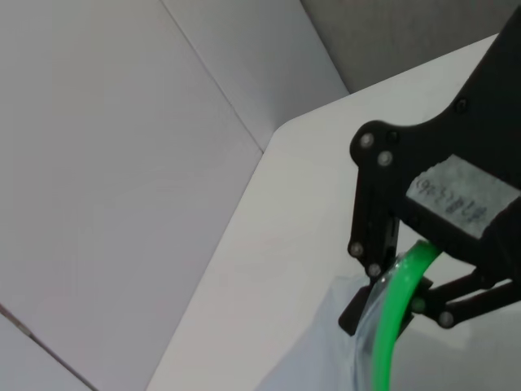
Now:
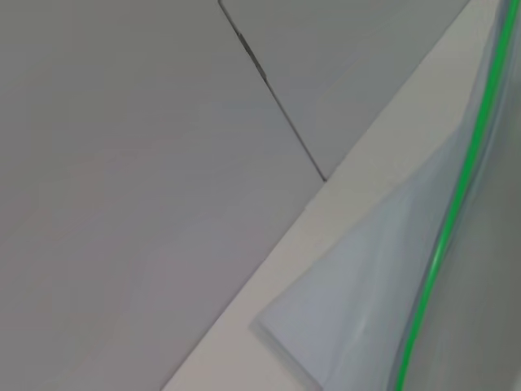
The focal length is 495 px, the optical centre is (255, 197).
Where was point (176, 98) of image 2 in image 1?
out of view
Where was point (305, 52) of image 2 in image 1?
[79, 284]
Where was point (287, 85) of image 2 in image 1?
[62, 328]
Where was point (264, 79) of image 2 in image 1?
[30, 333]
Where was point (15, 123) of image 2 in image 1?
out of view
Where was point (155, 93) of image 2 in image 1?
out of view
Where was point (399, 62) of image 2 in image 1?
[193, 254]
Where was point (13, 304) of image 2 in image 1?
out of view
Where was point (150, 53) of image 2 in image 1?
out of view
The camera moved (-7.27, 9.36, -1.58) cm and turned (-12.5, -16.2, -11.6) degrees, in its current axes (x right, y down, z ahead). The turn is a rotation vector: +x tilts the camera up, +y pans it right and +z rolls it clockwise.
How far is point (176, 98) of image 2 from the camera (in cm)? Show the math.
Match in image 1: out of view, so can't triangulate
Depth by eye: about 37.1 cm
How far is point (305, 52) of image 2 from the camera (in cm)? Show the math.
Match in image 1: (79, 284)
Lens distortion: small
Corrected for the turn = (79, 284) rotated by (12.5, 16.2, 11.6) degrees = (224, 152)
Shift in y = 152 - 52 = 100 px
Pixels from centre = 152 - 197 = -45 px
Depth = (focal length * move down - pixels from centre * move ahead) / shift = (495 * 9.36 - (-45) * (-1.58)) / 100 = (4633.2 - 71.1) / 100 = 4562.1 / 100 = 45.6 cm
